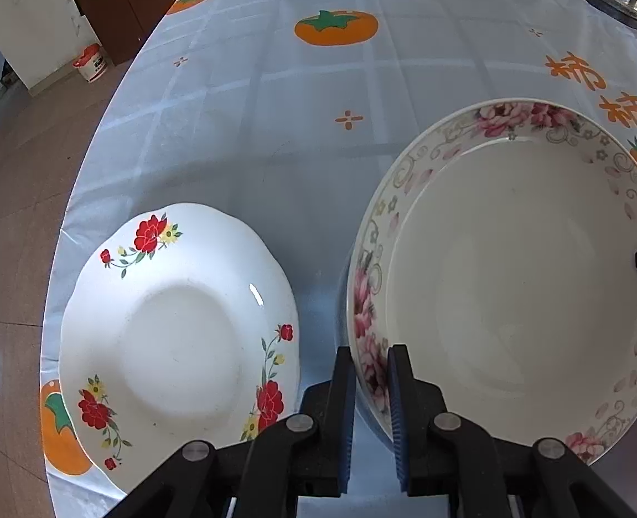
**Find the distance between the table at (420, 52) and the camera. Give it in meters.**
Looks like 0.270 meters.

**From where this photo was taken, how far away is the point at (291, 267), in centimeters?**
It's about 20.5 centimeters away.

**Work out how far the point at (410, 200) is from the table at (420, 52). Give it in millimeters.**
Around 224 millimeters, point to point.

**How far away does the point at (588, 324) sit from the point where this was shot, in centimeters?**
Roughly 13.1 centimeters from the viewpoint.

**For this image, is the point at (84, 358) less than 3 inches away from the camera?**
no

